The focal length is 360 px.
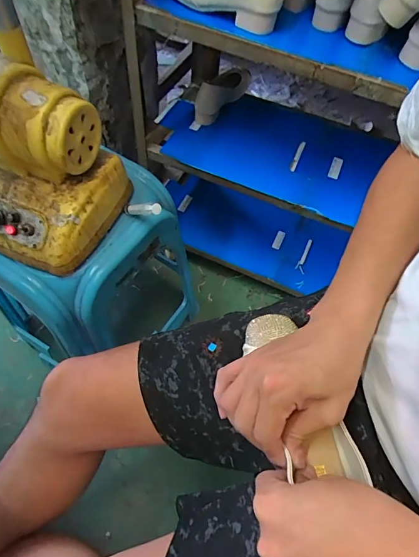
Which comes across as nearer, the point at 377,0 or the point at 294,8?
the point at 377,0

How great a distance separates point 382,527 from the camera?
21.3 cm

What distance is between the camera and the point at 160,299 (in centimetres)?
109.3

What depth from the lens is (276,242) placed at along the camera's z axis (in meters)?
1.10

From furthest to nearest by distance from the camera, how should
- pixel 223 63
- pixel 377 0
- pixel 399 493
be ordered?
pixel 223 63 → pixel 377 0 → pixel 399 493

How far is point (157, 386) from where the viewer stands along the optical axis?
1.422 feet

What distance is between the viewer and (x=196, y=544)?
36.9 centimetres

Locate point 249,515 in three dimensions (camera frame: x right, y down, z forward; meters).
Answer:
(0.043, 0.253, 0.370)

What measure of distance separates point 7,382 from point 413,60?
1.06 m

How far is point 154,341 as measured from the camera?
1.532ft

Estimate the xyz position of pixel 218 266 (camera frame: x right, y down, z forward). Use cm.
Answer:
(2.5, -3.3, 109.8)

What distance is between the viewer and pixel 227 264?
1069mm

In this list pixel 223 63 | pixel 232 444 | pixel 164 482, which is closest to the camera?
pixel 232 444

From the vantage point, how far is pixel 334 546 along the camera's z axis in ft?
0.70

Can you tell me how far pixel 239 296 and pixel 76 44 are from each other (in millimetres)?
706

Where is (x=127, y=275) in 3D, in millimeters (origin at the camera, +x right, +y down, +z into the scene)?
(-140, -3, 617)

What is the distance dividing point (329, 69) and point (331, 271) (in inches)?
22.77

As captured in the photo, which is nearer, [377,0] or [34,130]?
[34,130]

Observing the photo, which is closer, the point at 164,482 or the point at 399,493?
the point at 399,493

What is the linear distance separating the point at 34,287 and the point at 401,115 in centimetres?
53.1

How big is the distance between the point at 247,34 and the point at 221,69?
42.57 inches

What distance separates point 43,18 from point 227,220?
2.098 ft

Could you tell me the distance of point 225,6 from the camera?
0.59 m
